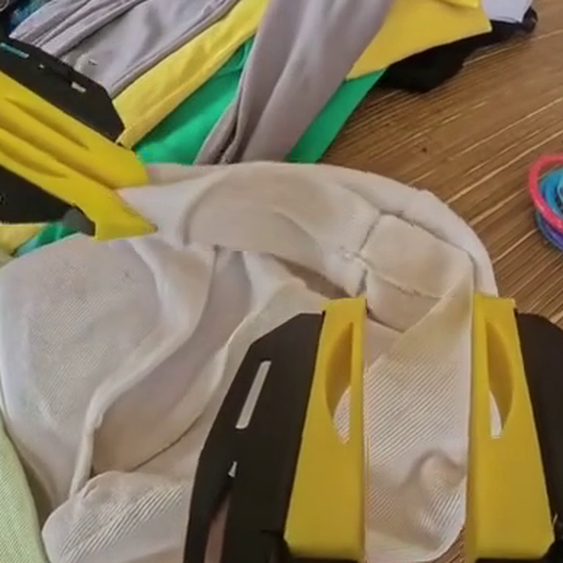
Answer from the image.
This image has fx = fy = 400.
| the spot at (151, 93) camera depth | 36.8 cm. |
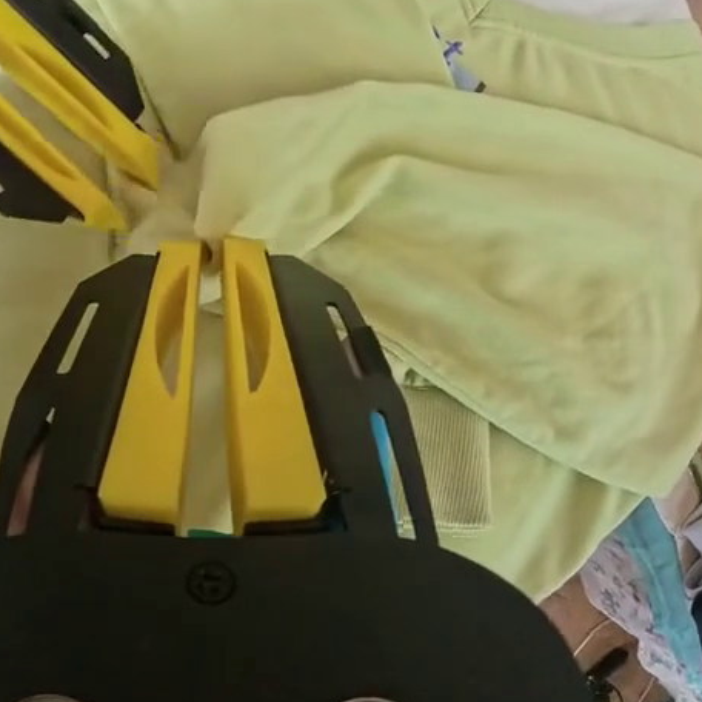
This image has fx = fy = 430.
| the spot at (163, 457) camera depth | 6.5 cm. |
